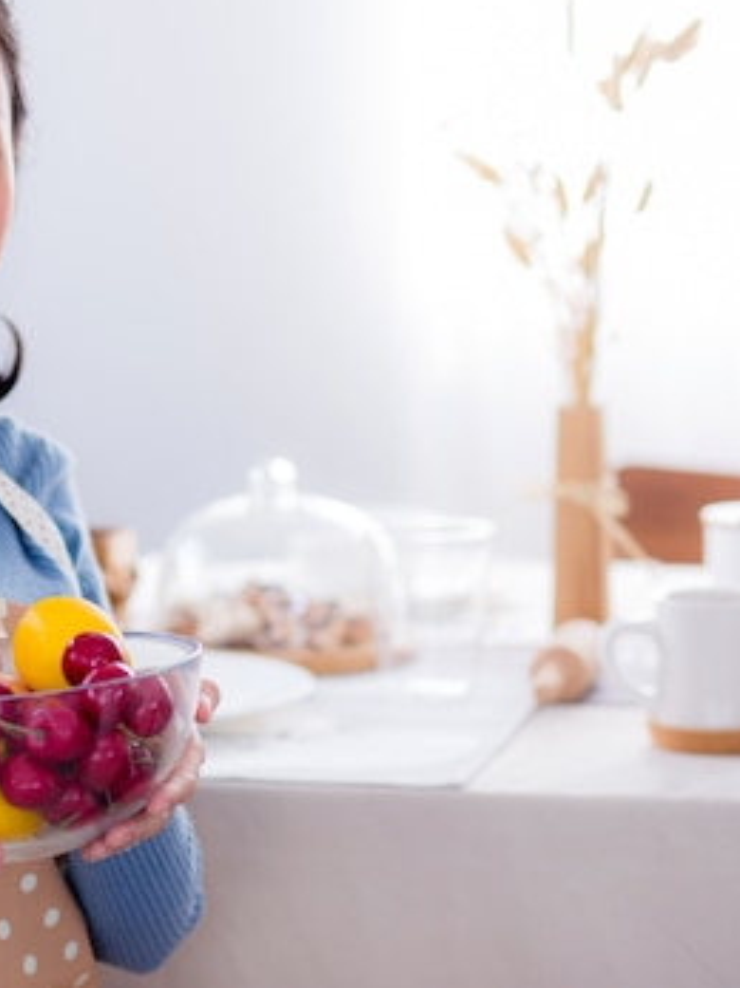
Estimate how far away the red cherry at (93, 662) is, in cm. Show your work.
Edge pixels: (60, 660), (126, 660)
Real span ≈ 3.1 cm
Apparent span = 126 - 60 = 66 px
Focal length ≈ 2160 px
Distance from the camera = focal length × real span / apparent span = 2160 × 3.1 / 66 = 101.5 cm
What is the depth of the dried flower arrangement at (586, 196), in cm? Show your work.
Edge pixels: (698, 17), (580, 401)
Real span ≈ 33.8 cm
Apparent span = √((698 - 580)² + (401 - 17)²) = 402 px
Distance from the camera = focal length × real span / apparent span = 2160 × 33.8 / 402 = 181.6 cm
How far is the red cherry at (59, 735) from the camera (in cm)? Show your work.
Edge pixels: (57, 697), (57, 765)
Real span ≈ 3.0 cm
Apparent span = 765 - 697 = 68 px
Distance from the camera = focal length × real span / apparent span = 2160 × 3.0 / 68 = 95.3 cm
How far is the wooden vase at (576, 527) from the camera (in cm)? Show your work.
Edge pixels: (580, 402), (579, 618)
Real span ≈ 18.6 cm
Apparent span = √((580 - 579)² + (618 - 402)²) = 216 px
Distance from the camera = focal length × real span / apparent span = 2160 × 18.6 / 216 = 186.0 cm
